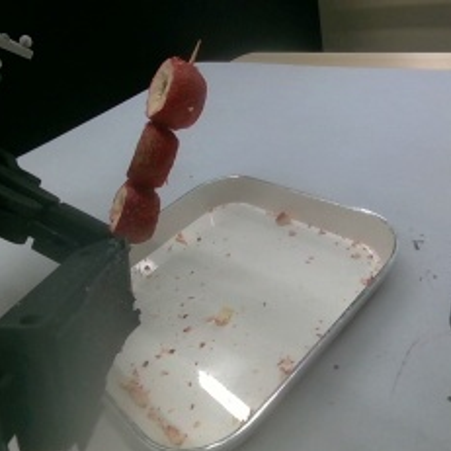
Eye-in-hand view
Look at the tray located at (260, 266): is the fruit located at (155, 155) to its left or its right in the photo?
left
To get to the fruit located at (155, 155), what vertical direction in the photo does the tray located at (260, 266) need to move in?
up
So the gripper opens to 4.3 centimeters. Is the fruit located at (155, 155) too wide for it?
Nope
